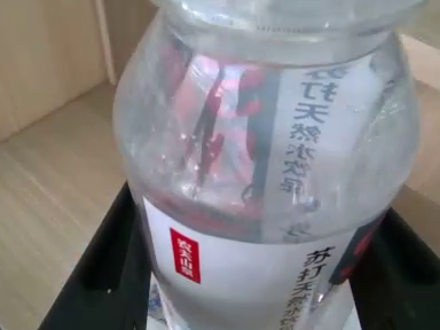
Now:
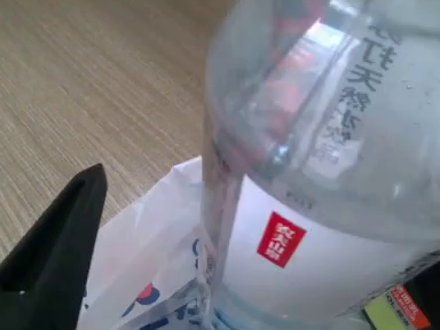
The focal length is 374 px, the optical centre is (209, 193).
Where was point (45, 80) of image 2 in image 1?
[92, 168]
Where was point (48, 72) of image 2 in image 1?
[93, 164]
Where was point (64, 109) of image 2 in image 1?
[106, 183]
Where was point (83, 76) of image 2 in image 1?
[111, 164]
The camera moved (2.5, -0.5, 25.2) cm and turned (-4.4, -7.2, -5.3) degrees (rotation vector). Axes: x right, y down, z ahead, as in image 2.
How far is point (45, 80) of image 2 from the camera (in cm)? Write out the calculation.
Match in image 1: (92, 168)
Lens distortion: small
With the camera's turn undone = (92, 168) rotated by (4.4, 7.2, 5.3) degrees = (145, 132)
Shift in x = 145 - 45 = 100 px
Pixels from centre = 145 - 209 = -64 px
Depth = (focal length · move right - pixels from centre · move ahead) / shift = (374 · 2.5 - (-64) · 25.2) / 100 = (935 - (-1612.8)) / 100 = 2547.8 / 100 = 25.5 cm
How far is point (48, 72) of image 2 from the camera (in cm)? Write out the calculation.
Match in image 1: (93, 164)
Lens distortion: small
With the camera's turn undone = (93, 164) rotated by (4.4, 7.2, 5.3) degrees = (146, 128)
Shift in x = 146 - 48 = 98 px
Pixels from centre = 146 - 209 = -63 px
Depth = (focal length · move right - pixels from centre · move ahead) / shift = (374 · 2.5 - (-63) · 25.2) / 98 = (935 - (-1587.6)) / 98 = 2522.6 / 98 = 25.7 cm
